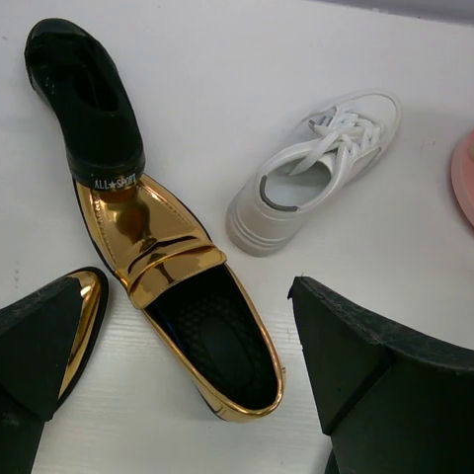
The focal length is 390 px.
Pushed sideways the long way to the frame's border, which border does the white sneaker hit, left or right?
left
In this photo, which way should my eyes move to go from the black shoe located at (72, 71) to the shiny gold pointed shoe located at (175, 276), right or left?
right
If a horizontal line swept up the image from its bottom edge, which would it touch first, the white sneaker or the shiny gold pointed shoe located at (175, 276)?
the shiny gold pointed shoe
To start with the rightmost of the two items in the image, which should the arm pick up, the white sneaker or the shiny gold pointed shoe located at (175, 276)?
the white sneaker
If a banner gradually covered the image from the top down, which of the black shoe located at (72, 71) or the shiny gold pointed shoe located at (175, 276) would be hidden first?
the black shoe
